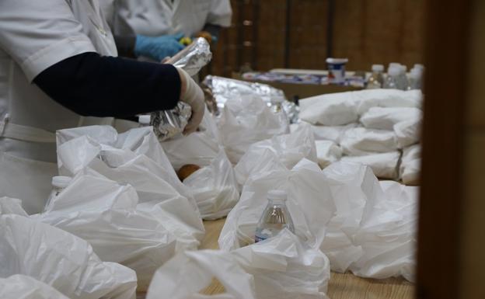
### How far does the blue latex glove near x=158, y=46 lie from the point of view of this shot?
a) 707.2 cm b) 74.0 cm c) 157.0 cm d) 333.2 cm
d

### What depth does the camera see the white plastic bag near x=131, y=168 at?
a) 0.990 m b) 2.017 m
b

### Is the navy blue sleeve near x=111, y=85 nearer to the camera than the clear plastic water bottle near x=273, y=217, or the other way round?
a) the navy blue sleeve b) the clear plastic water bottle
b

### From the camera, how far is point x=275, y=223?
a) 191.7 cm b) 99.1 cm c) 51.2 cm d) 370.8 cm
a

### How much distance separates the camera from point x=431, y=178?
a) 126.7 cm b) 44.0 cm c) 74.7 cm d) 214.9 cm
a

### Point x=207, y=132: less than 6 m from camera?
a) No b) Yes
b

